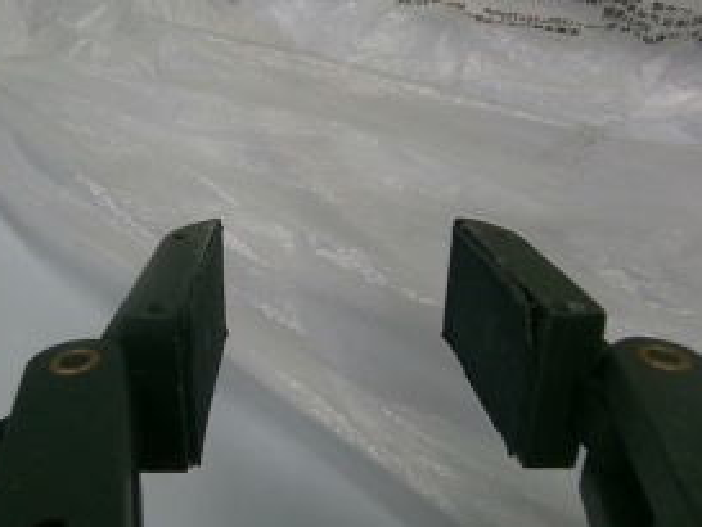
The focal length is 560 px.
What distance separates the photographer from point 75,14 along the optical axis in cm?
21.8

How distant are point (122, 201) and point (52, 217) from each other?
1.02 inches

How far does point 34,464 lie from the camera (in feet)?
0.17

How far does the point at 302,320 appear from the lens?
0.15m

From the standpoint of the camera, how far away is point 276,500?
5.29 inches

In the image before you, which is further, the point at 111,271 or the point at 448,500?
the point at 111,271

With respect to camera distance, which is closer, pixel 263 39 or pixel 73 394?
pixel 73 394

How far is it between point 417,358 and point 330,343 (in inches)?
0.90

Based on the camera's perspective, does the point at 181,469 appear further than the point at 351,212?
No

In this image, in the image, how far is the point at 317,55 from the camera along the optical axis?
18.8 centimetres

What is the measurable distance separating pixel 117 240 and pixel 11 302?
39 millimetres

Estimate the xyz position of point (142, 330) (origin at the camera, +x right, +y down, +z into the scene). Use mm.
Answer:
(-27, 9, 70)

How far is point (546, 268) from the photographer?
8.6 cm

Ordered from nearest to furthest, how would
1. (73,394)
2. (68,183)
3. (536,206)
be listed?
(73,394), (536,206), (68,183)

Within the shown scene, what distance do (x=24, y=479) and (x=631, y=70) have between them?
17.3 centimetres

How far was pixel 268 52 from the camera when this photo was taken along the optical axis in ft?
0.64

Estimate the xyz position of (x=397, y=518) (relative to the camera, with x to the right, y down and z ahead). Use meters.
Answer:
(0.010, 0.057, 0.129)

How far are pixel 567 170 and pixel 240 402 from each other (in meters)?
0.11

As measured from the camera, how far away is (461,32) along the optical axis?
0.18 m

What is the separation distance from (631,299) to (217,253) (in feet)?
0.32

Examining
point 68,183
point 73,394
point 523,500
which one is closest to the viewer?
point 73,394

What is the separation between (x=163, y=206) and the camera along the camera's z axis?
17.6 centimetres

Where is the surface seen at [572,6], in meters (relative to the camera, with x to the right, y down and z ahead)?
(0.067, -0.079, 0.174)
